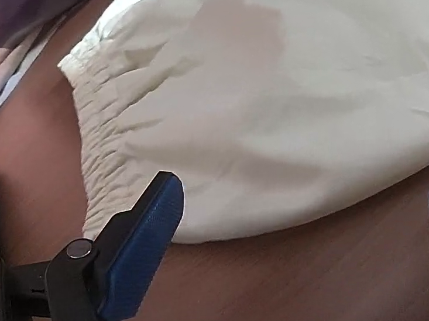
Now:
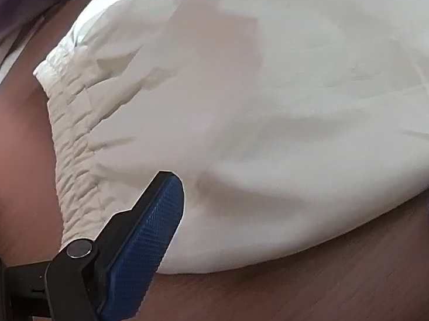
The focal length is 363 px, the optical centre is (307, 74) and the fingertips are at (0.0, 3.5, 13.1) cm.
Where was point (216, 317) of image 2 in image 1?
[237, 284]
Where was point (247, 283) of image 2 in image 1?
[267, 251]
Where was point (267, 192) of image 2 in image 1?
[288, 164]
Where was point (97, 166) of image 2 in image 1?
[125, 146]
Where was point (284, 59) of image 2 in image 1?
[304, 51]
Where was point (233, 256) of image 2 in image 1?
[256, 223]
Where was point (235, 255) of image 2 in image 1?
[258, 222]
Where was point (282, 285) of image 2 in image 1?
[299, 253]
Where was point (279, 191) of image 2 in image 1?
[300, 160]
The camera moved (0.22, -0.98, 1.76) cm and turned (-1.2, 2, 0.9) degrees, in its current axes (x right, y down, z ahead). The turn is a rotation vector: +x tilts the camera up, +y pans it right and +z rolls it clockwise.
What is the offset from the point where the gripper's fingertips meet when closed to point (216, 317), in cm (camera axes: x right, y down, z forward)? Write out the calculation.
In image 1: (237, 284)
Lens distortion: too large to triangulate
Depth ~ 12.9 cm
Right of the camera ~ -4.0 cm
Down from the camera ~ 10.7 cm
Offset = (right, down, depth) - fingertips = (-4.0, 10.7, 12.9) - (0.0, 3.5, 13.1) = (-4.0, 7.2, -0.2) cm
Between the fingers? no
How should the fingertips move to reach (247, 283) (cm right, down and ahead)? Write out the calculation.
In image 1: (267, 251)
Lens distortion: too large to triangulate
Depth ~ 13.7 cm
Right of the camera ~ -2.6 cm
Down from the camera ~ 9.1 cm
Offset = (right, down, depth) - fingertips = (-2.6, 9.1, 13.7) - (0.0, 3.5, 13.1) = (-2.6, 5.6, 0.6) cm
Between the fingers? no
